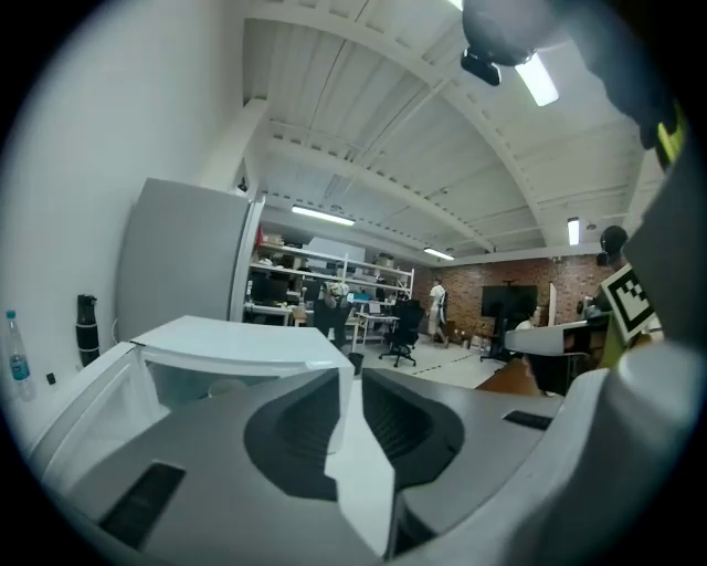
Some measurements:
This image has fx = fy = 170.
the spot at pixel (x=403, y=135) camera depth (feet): 4.8
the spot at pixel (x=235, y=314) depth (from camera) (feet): 1.9
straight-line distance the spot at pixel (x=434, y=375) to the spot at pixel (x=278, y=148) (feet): 13.0
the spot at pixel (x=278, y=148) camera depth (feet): 5.5
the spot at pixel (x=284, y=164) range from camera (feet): 7.1
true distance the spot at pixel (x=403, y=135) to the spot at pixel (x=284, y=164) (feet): 5.8
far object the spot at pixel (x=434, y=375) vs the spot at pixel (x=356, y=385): spot at pixel (x=434, y=375)
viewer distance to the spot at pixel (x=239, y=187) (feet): 2.3
